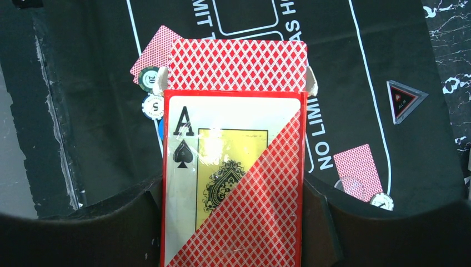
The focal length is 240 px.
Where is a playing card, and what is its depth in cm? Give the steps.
Pixel: (234, 144)
Edge pixels: (164, 177), (302, 180)
Span in pixels = sqrt((302 - 164)^2 + (180 - 177)^2) = 138 px
Physical span ≈ 6.1 cm
Depth = focal length * physical span / span in pixels = 240 * 6.1 / 138 = 10.6 cm
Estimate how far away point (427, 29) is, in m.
0.399
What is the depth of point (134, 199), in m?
0.086
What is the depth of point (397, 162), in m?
0.387
